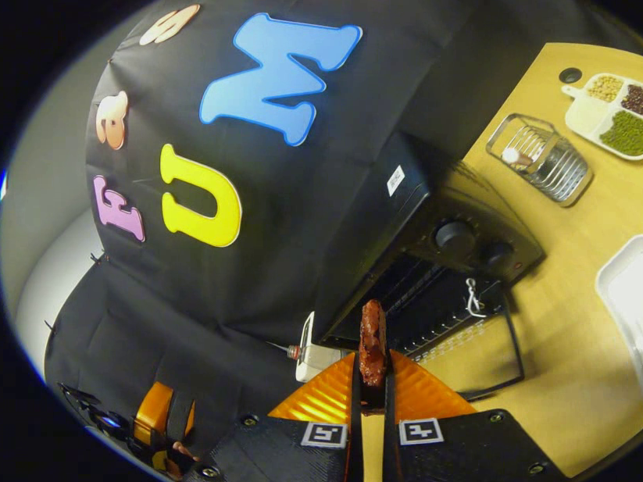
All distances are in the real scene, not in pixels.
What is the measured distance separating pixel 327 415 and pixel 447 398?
4.6cm

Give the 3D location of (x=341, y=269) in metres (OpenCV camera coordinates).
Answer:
(0.029, 0.047, 0.357)

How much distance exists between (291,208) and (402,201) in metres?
0.413

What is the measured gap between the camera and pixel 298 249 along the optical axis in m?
0.679

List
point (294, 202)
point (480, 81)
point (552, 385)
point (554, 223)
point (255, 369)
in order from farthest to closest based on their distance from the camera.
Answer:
point (255, 369), point (294, 202), point (480, 81), point (554, 223), point (552, 385)

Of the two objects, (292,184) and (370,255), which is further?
(292,184)

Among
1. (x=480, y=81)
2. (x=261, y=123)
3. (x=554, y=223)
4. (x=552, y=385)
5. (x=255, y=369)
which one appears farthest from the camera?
(x=255, y=369)

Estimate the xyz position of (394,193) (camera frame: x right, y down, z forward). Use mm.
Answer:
(75, -58, 251)

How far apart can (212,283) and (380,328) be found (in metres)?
0.826

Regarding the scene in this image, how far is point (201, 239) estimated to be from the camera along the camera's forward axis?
71.3 centimetres

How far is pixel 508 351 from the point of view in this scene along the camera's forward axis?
7.80 inches

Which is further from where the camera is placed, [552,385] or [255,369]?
[255,369]

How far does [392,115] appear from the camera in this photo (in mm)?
418

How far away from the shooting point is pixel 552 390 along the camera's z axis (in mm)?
118

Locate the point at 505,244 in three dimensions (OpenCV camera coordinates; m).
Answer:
(0.179, 0.002, 0.197)

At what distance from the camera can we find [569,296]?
0.152 m

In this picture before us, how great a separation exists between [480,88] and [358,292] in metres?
0.479

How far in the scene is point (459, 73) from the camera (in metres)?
0.316

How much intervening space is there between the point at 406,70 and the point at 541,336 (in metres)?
0.527

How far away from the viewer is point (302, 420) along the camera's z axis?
61 millimetres

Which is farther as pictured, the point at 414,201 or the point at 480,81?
the point at 480,81

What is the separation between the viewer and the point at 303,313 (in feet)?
2.655

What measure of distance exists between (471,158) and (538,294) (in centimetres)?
35.7
